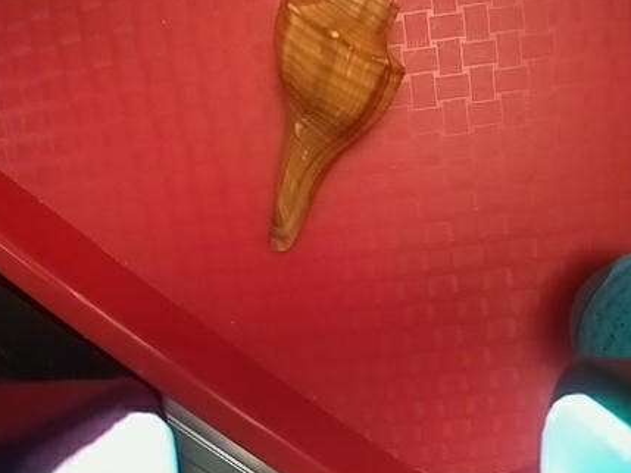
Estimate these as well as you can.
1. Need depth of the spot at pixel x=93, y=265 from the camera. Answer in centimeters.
15
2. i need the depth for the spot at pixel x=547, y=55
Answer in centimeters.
13
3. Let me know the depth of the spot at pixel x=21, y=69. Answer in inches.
6
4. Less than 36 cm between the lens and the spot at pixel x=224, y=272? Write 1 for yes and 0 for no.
1
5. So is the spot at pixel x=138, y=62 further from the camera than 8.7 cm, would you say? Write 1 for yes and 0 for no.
1
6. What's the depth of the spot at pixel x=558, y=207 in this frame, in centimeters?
14
